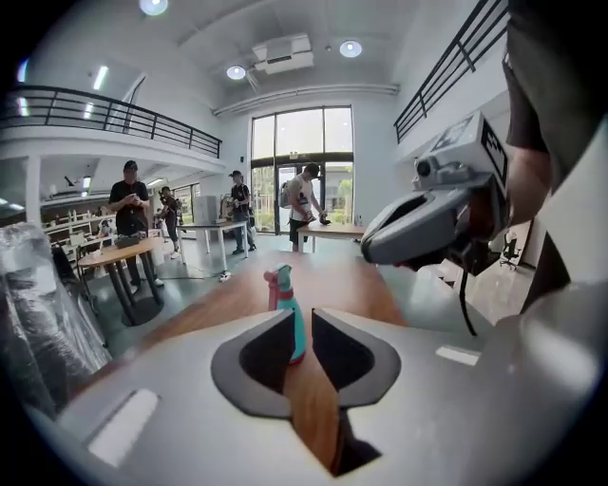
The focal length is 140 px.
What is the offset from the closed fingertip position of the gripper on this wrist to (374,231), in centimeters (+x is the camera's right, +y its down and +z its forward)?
(6.1, -6.1, 2.1)

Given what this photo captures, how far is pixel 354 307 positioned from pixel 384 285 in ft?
0.624

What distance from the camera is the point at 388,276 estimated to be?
7.408 feet

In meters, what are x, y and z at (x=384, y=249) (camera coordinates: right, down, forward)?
(0.070, 0.009, 0.115)

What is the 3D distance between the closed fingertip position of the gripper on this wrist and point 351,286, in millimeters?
429

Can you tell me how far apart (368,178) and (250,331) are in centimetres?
443.9

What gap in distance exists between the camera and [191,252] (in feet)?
9.922

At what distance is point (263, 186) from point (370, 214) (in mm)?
3619

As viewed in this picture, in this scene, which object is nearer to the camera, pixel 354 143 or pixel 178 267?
pixel 178 267

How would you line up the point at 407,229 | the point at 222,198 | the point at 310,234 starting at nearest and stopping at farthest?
the point at 407,229, the point at 310,234, the point at 222,198

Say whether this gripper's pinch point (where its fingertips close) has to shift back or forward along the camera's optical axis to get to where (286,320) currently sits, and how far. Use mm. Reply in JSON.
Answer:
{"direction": "back", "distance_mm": 21}

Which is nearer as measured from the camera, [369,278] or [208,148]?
[369,278]

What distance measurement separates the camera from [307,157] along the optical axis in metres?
4.164

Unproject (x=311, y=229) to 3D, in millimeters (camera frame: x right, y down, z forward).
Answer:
(92, -121, 1748)

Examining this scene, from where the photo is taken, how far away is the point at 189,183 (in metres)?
4.586

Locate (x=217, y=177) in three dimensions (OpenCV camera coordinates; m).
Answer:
(-3.251, -2.338, 4.678)

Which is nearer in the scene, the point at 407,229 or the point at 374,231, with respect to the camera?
the point at 407,229

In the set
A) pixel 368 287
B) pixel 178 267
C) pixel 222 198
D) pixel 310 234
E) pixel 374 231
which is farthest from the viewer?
pixel 222 198

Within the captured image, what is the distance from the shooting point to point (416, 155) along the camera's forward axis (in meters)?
2.593

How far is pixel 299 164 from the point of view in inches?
168.71

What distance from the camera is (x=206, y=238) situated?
2915 mm

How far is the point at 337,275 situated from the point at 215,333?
1.804ft

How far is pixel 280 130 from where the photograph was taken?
13.372 feet

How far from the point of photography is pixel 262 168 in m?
4.598

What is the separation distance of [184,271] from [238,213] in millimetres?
1618

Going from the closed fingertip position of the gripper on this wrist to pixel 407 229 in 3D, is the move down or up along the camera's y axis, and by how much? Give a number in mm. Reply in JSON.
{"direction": "up", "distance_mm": 61}

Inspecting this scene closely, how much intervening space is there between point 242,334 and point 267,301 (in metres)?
0.365
